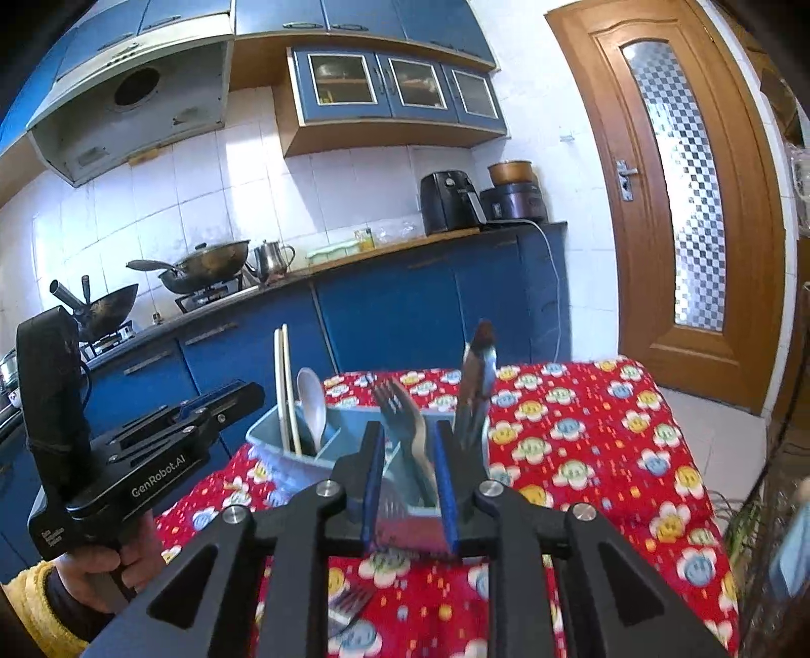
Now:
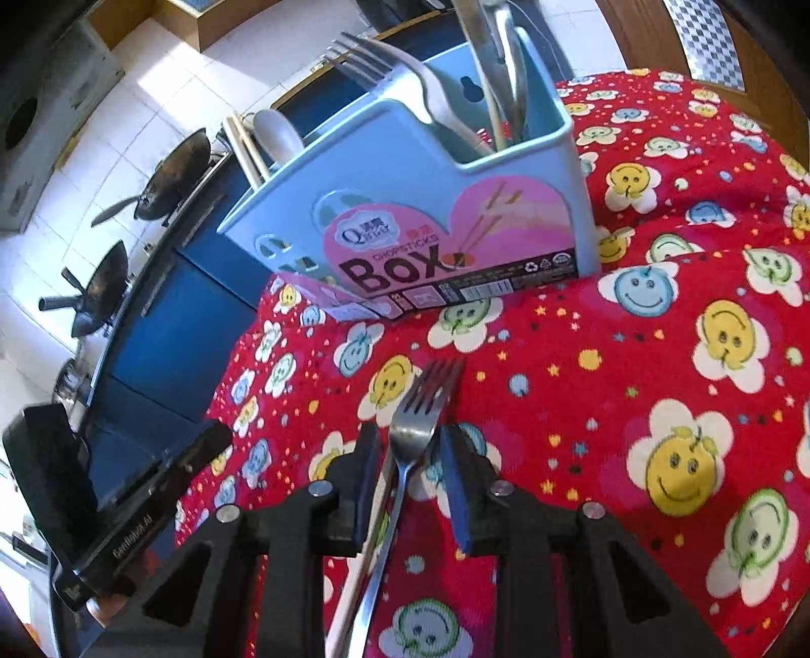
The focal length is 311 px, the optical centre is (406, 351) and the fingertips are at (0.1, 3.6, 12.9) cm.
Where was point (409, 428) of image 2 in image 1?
[335, 615]
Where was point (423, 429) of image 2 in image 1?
[343, 618]
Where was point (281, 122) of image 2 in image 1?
[318, 394]
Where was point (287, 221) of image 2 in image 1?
[291, 474]
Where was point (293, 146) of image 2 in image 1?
[319, 430]
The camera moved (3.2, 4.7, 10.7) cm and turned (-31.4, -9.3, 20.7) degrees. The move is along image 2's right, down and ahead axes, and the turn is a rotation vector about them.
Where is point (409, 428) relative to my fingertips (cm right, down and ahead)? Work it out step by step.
Same point in image 1: (335, 615)
Lens distortion: too large to triangulate
Depth ≈ 12.3 cm
Right of the camera = (x - centre x) · depth / focal length = (409 - 406) · 12.3 / 311 = 0.1 cm
Down from the camera = (y - centre y) · depth / focal length = (428 - 351) · 12.3 / 311 = 3.0 cm
Offset = (right, down, depth) - fingertips = (0.1, 3.0, 12.3) - (0.1, 3.6, 12.9) = (0.0, -0.6, -0.6) cm
Would the fingertips close on that exact spot? yes
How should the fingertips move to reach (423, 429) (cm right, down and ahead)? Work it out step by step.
Same point in image 1: (343, 618)
Lens distortion: too large to triangulate
Depth ≈ 12.0 cm
Right of the camera = (x - centre x) · depth / focal length = (423 - 406) · 12.0 / 311 = 0.7 cm
Down from the camera = (y - centre y) · depth / focal length = (429 - 351) · 12.0 / 311 = 3.0 cm
Offset = (right, down, depth) - fingertips = (0.7, 3.0, 12.0) - (0.1, 3.6, 12.9) = (0.6, -0.6, -0.9) cm
Would the fingertips close on that exact spot? yes
